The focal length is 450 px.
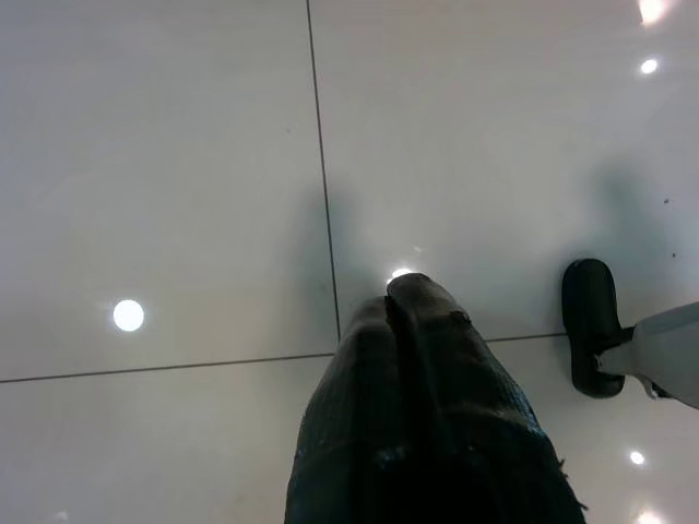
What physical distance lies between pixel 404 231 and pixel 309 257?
13.6 centimetres

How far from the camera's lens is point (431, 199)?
0.605m

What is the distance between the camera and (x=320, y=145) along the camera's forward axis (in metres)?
0.611

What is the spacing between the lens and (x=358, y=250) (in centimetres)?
61.0

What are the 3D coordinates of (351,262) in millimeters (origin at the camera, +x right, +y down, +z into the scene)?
(-6, 2, 610)

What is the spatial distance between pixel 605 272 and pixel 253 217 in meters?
0.489

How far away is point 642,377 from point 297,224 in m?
0.455

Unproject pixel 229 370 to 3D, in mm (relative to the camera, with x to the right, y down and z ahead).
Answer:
(-167, 145, 581)

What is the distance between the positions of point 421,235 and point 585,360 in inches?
10.67

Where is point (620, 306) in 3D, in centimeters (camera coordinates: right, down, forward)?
(37.7, 6.4, 62.0)

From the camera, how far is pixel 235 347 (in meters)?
0.601

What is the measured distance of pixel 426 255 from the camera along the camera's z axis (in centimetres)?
60.9

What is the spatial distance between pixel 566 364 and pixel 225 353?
47.3 centimetres

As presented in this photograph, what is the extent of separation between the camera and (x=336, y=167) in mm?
610

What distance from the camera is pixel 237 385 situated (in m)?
0.579

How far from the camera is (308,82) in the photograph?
0.612 meters

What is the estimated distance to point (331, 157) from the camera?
610mm
